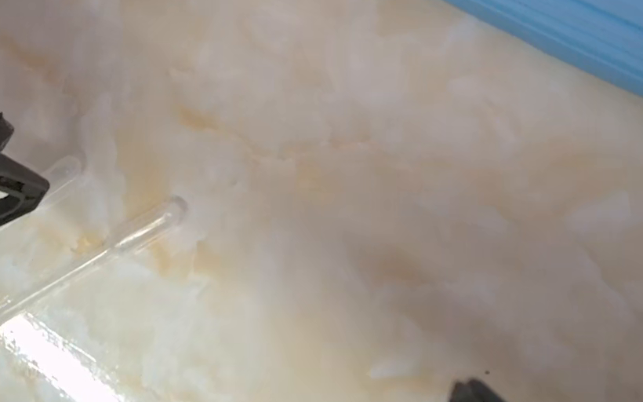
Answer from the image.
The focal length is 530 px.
Input: The spot at (259, 167) is how far from the camera?
Output: ~9.2 inches
Input: Check whether the distance from the camera to the spot at (314, 396) exceeds 20 inches.
Output: nope
Input: How far back from the lens is the spot at (543, 275)?
Output: ~9.2 inches
Input: What is the depth value of the spot at (270, 356)?
Output: ~9.0 inches
Input: Please compute the straight-line distance between the spot at (259, 167) and the spot at (274, 101).
Output: ~1.1 inches
